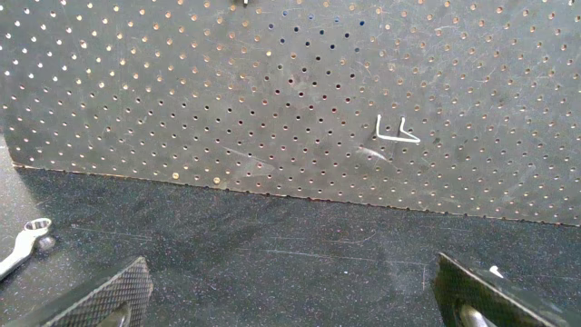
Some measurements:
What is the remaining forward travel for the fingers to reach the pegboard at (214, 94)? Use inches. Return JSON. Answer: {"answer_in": 9.9}
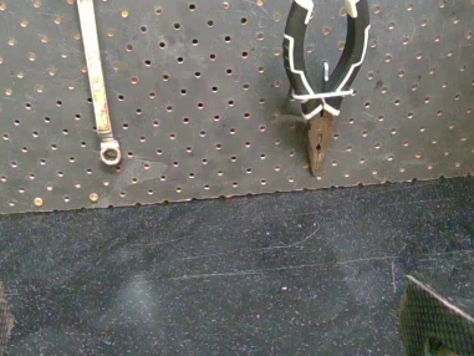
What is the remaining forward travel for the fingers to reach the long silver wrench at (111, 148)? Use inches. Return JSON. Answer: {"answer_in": 9.6}
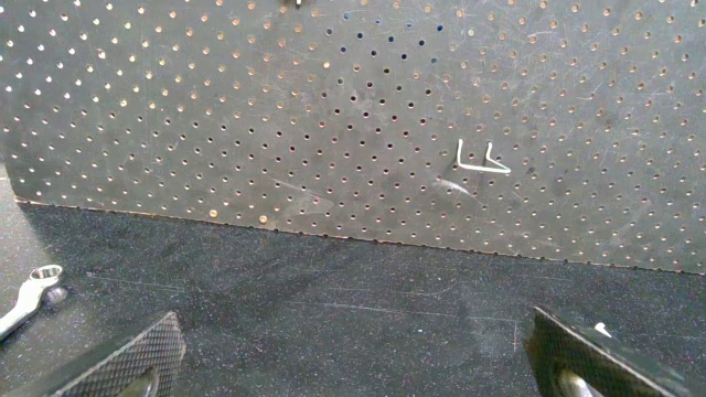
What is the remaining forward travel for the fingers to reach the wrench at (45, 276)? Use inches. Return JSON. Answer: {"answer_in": 5.8}
